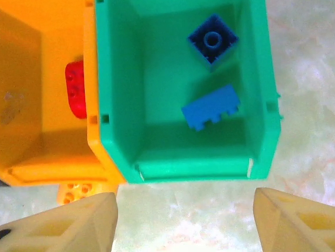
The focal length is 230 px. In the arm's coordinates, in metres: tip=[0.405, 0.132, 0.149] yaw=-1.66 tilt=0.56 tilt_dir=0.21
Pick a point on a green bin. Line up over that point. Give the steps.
Green bin: pixel (260, 87)
Going straight down, the gripper lands at: (205, 168)
Error right in the image ≈ 0.041 m
Error up in the image ≈ 0.057 m
Image right, in the arm's axes = (cos(yaw), sin(yaw)) = (cos(-1.66), sin(-1.66)) = (-0.089, -0.996)
Image up, in the arm's axes = (-sin(yaw), cos(yaw)) = (0.996, -0.089)
Move = error right × image right + error up × image up = 0.041 × (-0.089, -0.996) + 0.057 × (0.996, -0.089) = (0.053, -0.046) m
New position = tip + move = (0.405, 0.132) + (0.053, -0.046) = (0.458, 0.086) m
Distance to move = √(0.053² + (-0.046)²) = 0.070 m
Lined up already (within 0.02 m)? 0.070 ≥ 0.02, so no
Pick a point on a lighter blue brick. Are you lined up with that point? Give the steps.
Lighter blue brick: pixel (212, 109)
Going straight down, the gripper lands at: (205, 168)
Error right in the image ≈ 0.007 m
Error up in the image ≈ 0.049 m
Image right, in the arm's axes = (cos(yaw), sin(yaw)) = (cos(-1.66), sin(-1.66)) = (-0.089, -0.996)
Image up, in the arm's axes = (-sin(yaw), cos(yaw)) = (0.996, -0.089)
Move = error right × image right + error up × image up = 0.007 × (-0.089, -0.996) + 0.049 × (0.996, -0.089) = (0.048, -0.011) m
New position = tip + move = (0.405, 0.132) + (0.048, -0.011) = (0.453, 0.121) m
Distance to move = √(0.048² + (-0.011)²) = 0.049 m
Lined up (within 0.02 m)? 0.049 ≥ 0.02, so no
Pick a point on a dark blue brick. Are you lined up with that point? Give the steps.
Dark blue brick: pixel (212, 41)
Going straight down, the gripper lands at: (205, 168)
Error right in the image ≈ 0.010 m
Error up in the image ≈ 0.106 m
Image right, in the arm's axes = (cos(yaw), sin(yaw)) = (cos(-1.66), sin(-1.66)) = (-0.089, -0.996)
Image up, in the arm's axes = (-sin(yaw), cos(yaw)) = (0.996, -0.089)
Move = error right × image right + error up × image up = 0.010 × (-0.089, -0.996) + 0.106 × (0.996, -0.089) = (0.105, -0.019) m
New position = tip + move = (0.405, 0.132) + (0.105, -0.019) = (0.510, 0.113) m
Distance to move = √(0.105² + (-0.019)²) = 0.107 m
Lined up (within 0.02 m)? 0.107 ≥ 0.02, so no
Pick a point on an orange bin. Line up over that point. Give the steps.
Orange bin: pixel (27, 146)
Going straight down, the gripper lands at: (205, 168)
Error right in the image ≈ -0.181 m
Error up in the image ≈ 0.018 m
Image right, in the arm's axes = (cos(yaw), sin(yaw)) = (cos(-1.66), sin(-1.66)) = (-0.089, -0.996)
Image up, in the arm's axes = (-sin(yaw), cos(yaw)) = (0.996, -0.089)
Move = error right × image right + error up × image up = -0.181 × (-0.089, -0.996) + 0.018 × (0.996, -0.089) = (0.034, 0.179) m
New position = tip + move = (0.405, 0.132) + (0.034, 0.179) = (0.439, 0.311) m
Distance to move = √(0.034² + 0.179²) = 0.182 m
Lined up already (within 0.02 m)? 0.182 ≥ 0.02, so no
